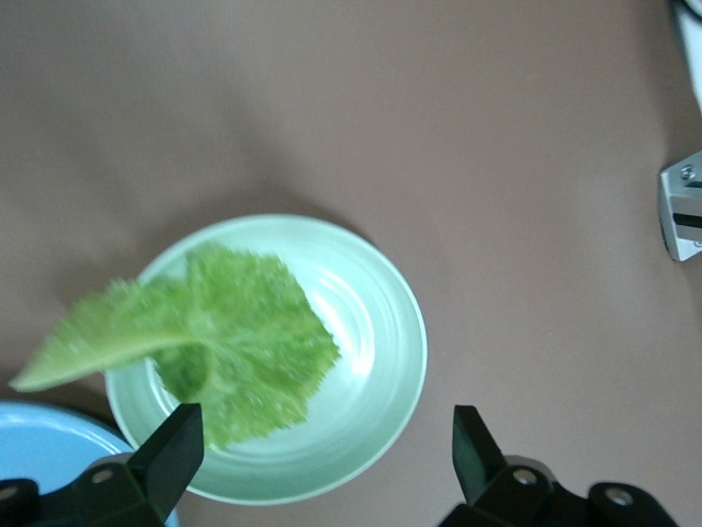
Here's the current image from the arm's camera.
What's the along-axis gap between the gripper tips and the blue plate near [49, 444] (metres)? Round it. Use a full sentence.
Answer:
The approach depth from the fingertips to the blue plate near [49, 444] is about 0.10 metres.
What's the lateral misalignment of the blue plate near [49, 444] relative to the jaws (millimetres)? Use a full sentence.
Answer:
The arm's lateral step to align the jaws with the blue plate near [49, 444] is 182 millimetres left.
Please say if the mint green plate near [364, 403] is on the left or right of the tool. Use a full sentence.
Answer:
With the gripper as reference, the mint green plate near [364, 403] sits to the right.
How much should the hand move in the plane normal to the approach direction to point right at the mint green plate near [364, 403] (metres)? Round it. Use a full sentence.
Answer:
The in-plane displacement from the gripper axis to the mint green plate near [364, 403] amounts to 0.02 metres right and 0.05 metres down.
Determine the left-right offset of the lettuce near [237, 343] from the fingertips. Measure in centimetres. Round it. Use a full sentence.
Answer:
The lateral shift required before the jaws line up with the lettuce near [237, 343] is 6 centimetres left.
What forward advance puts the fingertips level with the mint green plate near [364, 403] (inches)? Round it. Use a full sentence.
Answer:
Along where the gripper points, the separation between its tips and the mint green plate near [364, 403] is 5 inches.
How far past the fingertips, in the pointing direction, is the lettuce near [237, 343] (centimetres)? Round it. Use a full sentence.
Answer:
Counting only the direction the gripper points, the lettuce near [237, 343] is ahead of the jaw tips by 10 centimetres.
